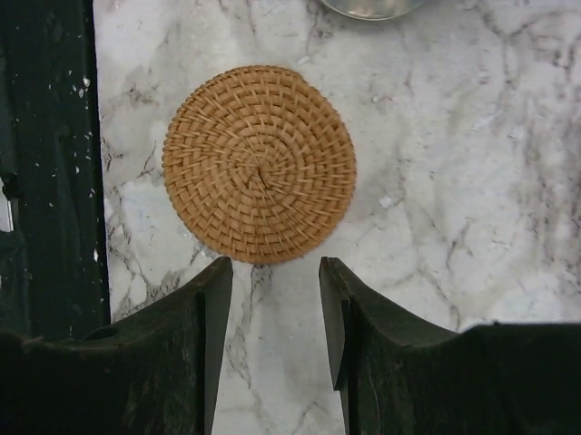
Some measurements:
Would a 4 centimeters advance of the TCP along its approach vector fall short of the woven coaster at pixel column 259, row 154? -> yes
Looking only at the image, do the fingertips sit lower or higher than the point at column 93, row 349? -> higher
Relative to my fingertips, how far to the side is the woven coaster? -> left by 0.9 centimeters
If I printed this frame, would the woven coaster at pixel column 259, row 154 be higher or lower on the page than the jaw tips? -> higher
